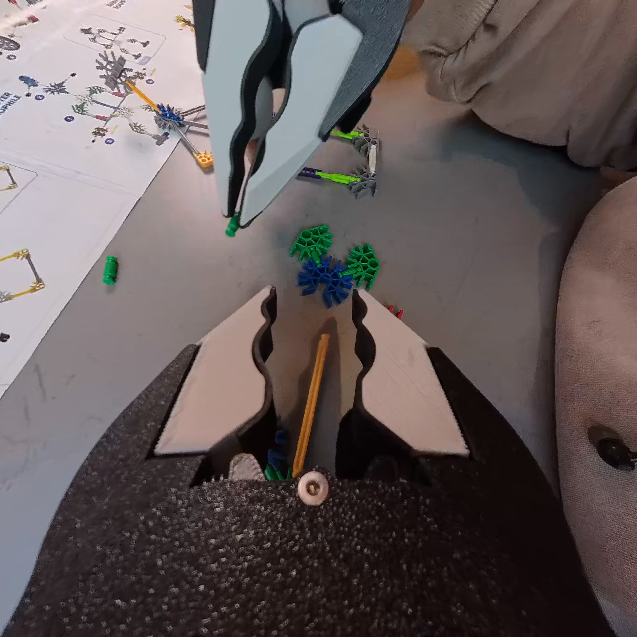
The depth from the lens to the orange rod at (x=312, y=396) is 15.7 cm.
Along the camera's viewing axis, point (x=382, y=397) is 7.6 cm out.
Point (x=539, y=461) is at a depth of 16.6 cm.
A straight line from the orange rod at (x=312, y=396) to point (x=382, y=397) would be 8.7 cm long.
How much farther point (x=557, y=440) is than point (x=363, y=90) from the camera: 5.2 cm.
